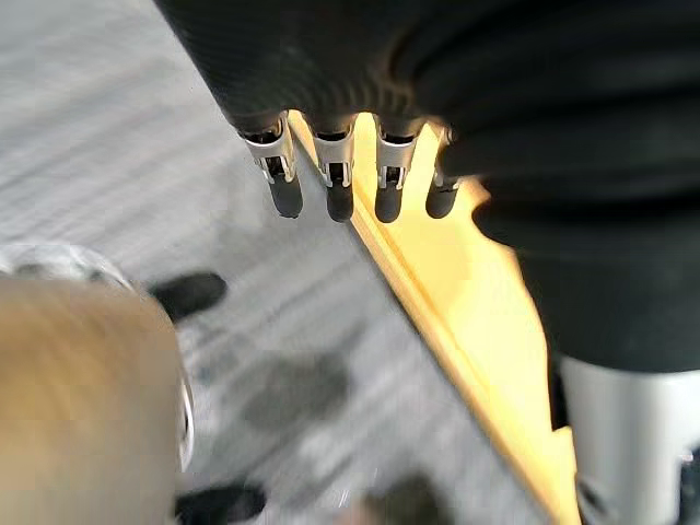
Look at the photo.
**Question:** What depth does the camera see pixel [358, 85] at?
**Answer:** 7.0 centimeters

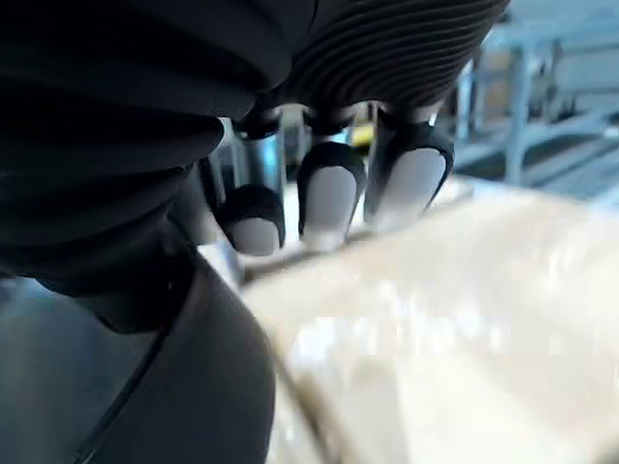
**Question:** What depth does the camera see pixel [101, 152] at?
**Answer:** 4.6 centimeters

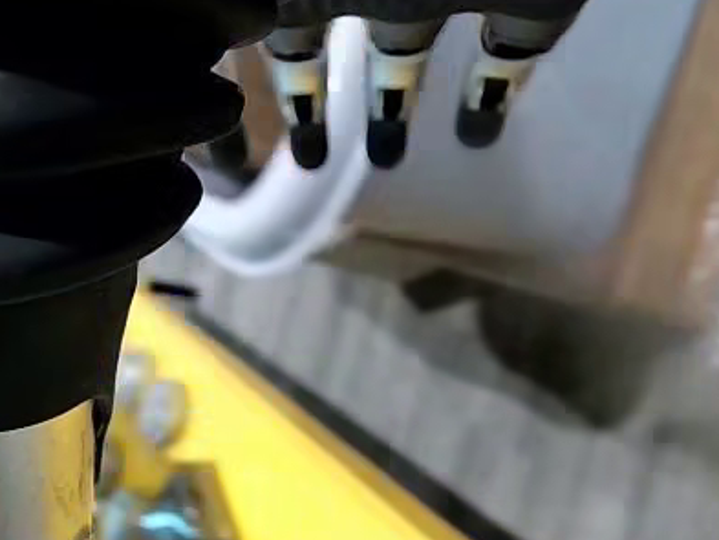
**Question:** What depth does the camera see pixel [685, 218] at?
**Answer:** 48.8 centimeters

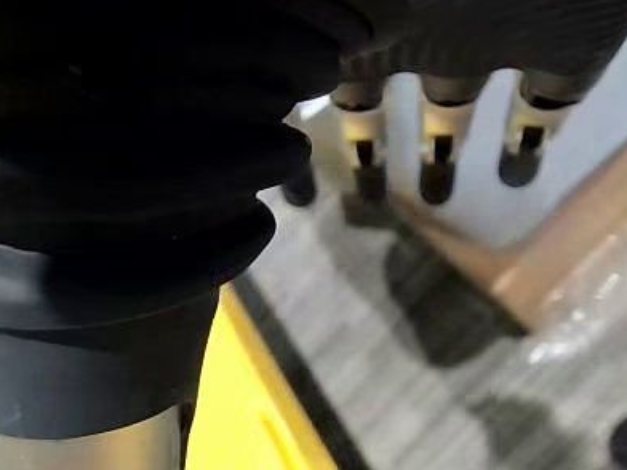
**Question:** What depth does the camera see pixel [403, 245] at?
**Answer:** 70.5 centimeters

